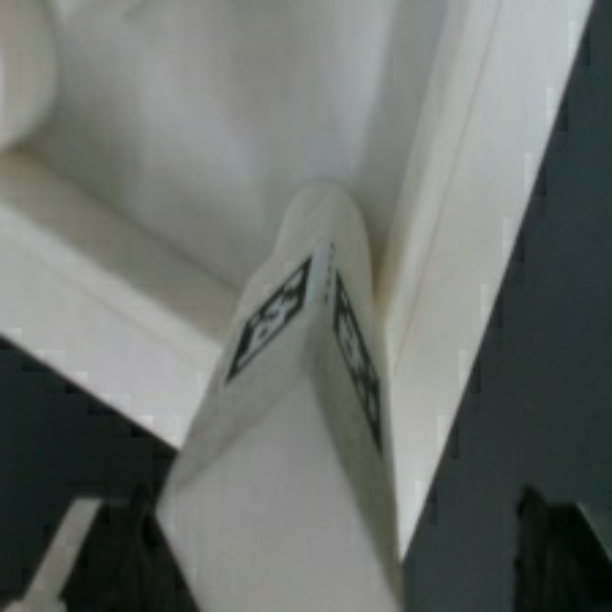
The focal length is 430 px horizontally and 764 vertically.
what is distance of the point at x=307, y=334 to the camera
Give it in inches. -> ~2.9 in.
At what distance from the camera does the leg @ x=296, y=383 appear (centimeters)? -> ~6.4 cm.
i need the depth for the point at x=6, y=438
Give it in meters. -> ~0.186 m.
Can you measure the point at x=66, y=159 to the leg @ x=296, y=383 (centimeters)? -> ~12.7 cm.
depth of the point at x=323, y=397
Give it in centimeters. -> ~6.8 cm.
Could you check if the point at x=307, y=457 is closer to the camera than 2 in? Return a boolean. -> False
